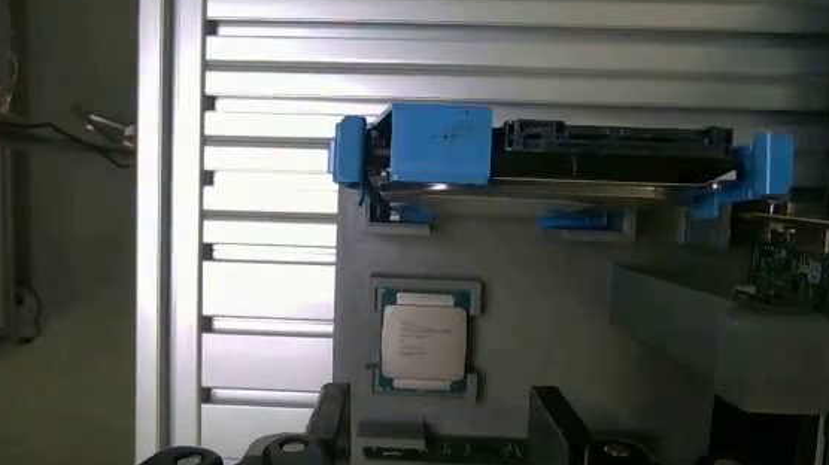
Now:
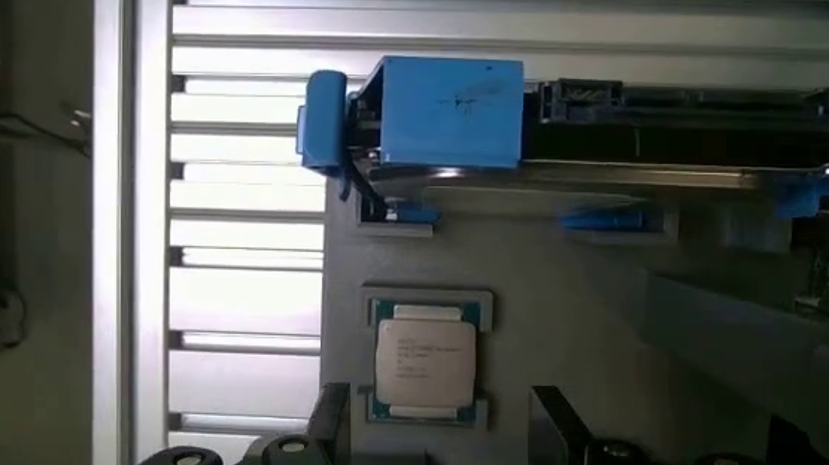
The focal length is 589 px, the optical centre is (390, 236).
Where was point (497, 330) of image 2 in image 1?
[485, 313]
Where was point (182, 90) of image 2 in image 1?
[213, 108]
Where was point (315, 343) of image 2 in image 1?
[329, 327]
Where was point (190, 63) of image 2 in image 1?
[220, 85]
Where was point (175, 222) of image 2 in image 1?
[207, 223]
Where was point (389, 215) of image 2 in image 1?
[393, 216]
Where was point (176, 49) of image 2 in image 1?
[209, 74]
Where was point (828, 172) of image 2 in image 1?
[714, 186]
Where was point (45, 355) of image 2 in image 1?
[59, 350]
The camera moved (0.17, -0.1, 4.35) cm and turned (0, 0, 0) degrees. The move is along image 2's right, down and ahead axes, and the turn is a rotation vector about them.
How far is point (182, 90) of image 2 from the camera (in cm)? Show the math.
Same point in image 1: (213, 108)
Lens distortion: small
Corrected for the turn = (213, 108) rotated by (0, 0, 0) degrees = (213, 108)
Shift in x = 213 - 182 = 31 px
Pixels from centre = 213 - 390 = -177 px
Depth = (focal length · move right - pixels from centre · move ahead) / shift = (589 · 0.17 - (-177) · 4.35) / 31 = (100.13 - (-769.95)) / 31 = 870.08 / 31 = 28.1 cm
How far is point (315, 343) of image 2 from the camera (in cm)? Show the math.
Same point in image 1: (329, 327)
Lens distortion: small
Corrected for the turn = (329, 327) rotated by (0, 0, 0) degrees = (329, 327)
Shift in y = 327 - 343 = -16 px
Pixels from centre = 327 - 236 = 91 px
Depth = (focal length · move down - pixels from centre · move ahead) / shift = (589 · (-0.1) - 91 · 4.35) / (-16) = (-58.9 - 395.85) / (-16) = -454.75 / (-16) = 28.4 cm
